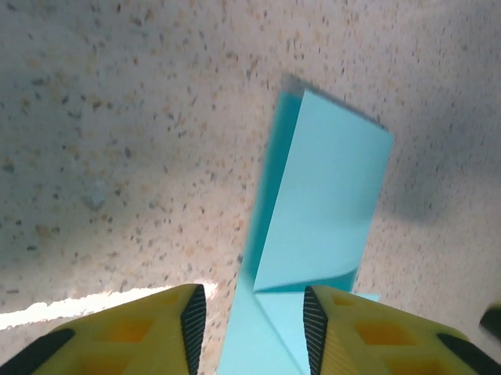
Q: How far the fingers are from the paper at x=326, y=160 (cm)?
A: 10.1 centimeters.
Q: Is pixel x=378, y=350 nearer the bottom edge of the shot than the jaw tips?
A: Yes.
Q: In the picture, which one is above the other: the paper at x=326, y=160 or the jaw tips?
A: The paper at x=326, y=160.
